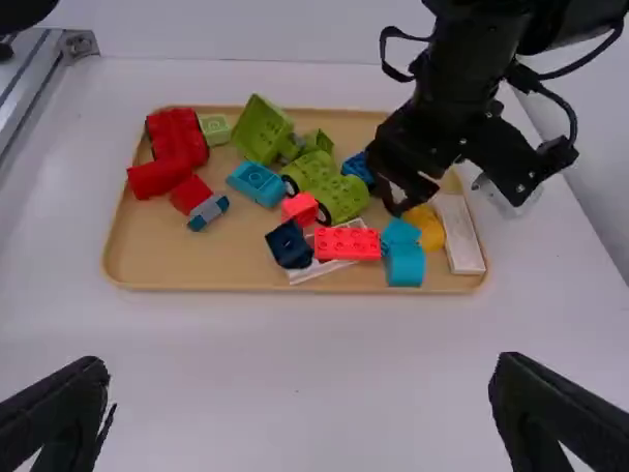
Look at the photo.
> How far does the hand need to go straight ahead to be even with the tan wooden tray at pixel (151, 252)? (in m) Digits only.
0.280
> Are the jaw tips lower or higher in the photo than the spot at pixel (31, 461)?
higher
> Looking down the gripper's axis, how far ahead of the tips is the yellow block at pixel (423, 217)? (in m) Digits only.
0.316
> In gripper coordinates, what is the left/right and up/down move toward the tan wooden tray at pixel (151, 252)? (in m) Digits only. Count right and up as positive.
[-0.148, -0.123]
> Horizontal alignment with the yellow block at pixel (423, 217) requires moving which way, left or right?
right
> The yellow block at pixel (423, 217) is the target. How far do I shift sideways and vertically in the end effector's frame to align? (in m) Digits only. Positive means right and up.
[0.127, -0.102]
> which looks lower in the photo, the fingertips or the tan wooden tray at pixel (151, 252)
the fingertips
